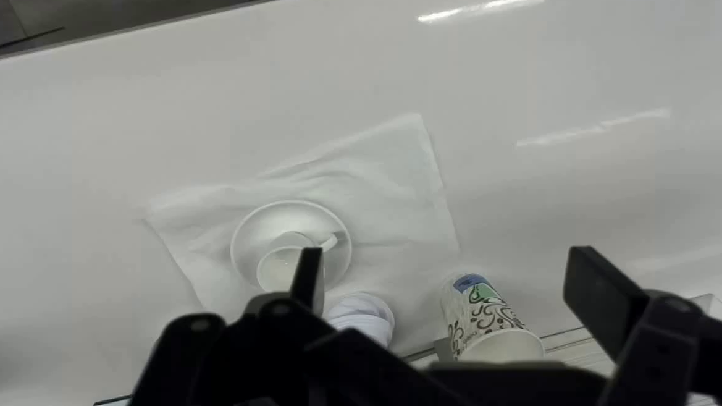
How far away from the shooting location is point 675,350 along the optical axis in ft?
0.30

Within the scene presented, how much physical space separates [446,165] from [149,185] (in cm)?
28.4

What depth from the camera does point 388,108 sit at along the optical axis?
0.42m

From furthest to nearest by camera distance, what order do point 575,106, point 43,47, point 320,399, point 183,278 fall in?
point 183,278 → point 575,106 → point 43,47 → point 320,399

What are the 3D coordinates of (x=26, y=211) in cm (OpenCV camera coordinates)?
(-31.0, 0.7, 42.1)

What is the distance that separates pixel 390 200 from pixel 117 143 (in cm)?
25.8

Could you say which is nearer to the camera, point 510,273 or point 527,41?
point 527,41

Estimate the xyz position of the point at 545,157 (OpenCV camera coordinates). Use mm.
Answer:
(187, -46, 458)

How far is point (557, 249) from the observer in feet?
1.69

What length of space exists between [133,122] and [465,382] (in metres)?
0.39

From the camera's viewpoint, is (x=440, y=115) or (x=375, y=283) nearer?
(x=440, y=115)

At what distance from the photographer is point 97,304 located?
1.563 ft

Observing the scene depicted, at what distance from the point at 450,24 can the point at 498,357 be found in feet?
0.98

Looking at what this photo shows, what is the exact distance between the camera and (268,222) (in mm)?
454

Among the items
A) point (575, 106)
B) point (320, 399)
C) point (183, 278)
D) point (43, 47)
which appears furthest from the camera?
point (183, 278)

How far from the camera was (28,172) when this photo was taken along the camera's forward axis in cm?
40.5

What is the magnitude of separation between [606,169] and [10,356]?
66.9cm

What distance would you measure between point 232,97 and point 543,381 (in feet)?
1.19

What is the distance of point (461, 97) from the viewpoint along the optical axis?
1.379ft

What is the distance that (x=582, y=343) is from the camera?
1.909 feet

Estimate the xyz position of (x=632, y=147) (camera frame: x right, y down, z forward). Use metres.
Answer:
(0.278, -0.057, 0.465)

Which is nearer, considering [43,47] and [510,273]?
[43,47]

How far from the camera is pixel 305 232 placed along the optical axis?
0.46m
